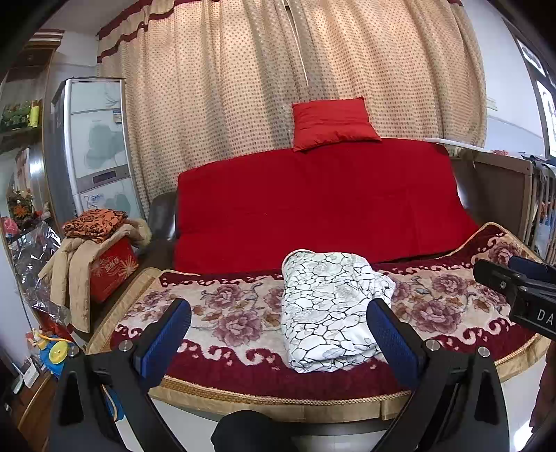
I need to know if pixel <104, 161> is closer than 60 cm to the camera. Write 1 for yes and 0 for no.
0
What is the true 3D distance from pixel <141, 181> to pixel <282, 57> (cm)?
~120.4 cm.
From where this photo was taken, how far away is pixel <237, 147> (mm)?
~1118 mm.
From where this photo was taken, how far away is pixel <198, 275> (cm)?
~85.2 cm.
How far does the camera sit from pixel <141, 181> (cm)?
~122.8 cm.
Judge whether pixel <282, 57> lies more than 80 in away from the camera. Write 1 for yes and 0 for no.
0
